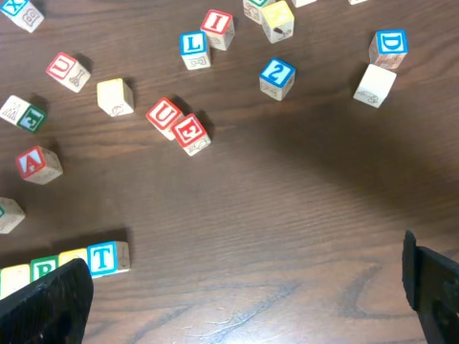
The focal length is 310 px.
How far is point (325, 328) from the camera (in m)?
0.298
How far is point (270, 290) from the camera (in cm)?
31.1
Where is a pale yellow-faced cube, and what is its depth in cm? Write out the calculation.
Position in the image: (115, 95)
Opposite edges: (111, 80), (118, 115)
Size in the image = √((118 - 111)² + (115 - 80)²) = 36 px
Actual size ≈ 4.0 cm
Depth = focal length · actual size / size in the image = 310 · 4.0 / 36 = 34.4 cm
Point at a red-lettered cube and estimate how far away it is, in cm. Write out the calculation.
Position in the image: (189, 132)
Opposite edges: (180, 119), (201, 149)
Size in the image = √((201 - 180)² + (149 - 119)²) = 37 px
Actual size ≈ 3.9 cm
Depth = focal length · actual size / size in the image = 310 · 3.9 / 37 = 32.7 cm
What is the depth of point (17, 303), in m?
0.064
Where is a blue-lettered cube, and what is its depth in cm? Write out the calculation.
Position in the image: (193, 39)
Opposite edges: (181, 52), (209, 48)
Size in the image = √((209 - 181)² + (52 - 48)²) = 28 px
Actual size ≈ 3.2 cm
Depth = focal length · actual size / size in the image = 310 · 3.2 / 28 = 35.4 cm
